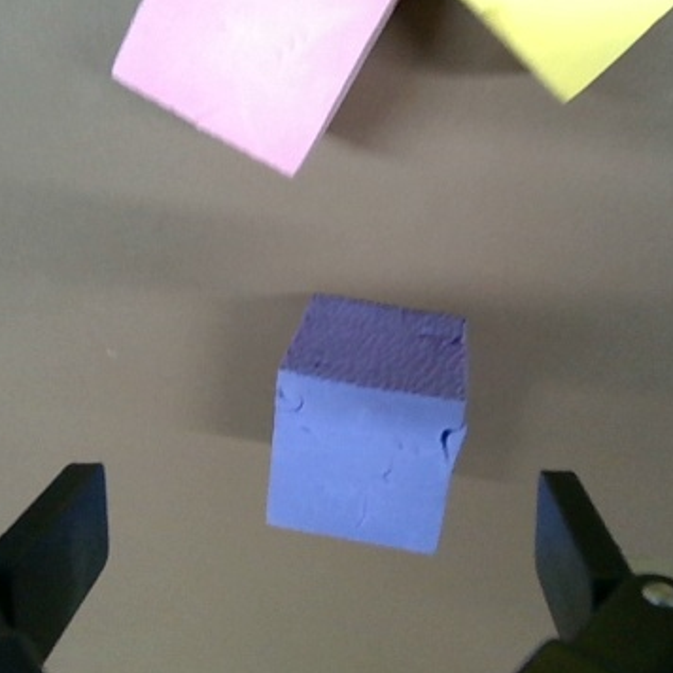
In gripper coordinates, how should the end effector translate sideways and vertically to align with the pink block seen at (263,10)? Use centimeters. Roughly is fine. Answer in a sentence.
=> The alignment correction needed for the pink block seen at (263,10) in the end effector's frame is 2cm to the left and 12cm up.
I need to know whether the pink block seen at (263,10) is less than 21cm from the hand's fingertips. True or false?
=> True
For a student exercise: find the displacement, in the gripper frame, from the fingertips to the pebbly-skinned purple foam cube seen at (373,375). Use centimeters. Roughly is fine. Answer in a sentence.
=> In the end effector's own frame, reaching the pebbly-skinned purple foam cube seen at (373,375) takes a move of 1cm to the right, 1cm up and 8cm forward.
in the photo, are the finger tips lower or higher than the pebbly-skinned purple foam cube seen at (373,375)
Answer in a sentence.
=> In the photo, the finger tips appear lower than the pebbly-skinned purple foam cube seen at (373,375).
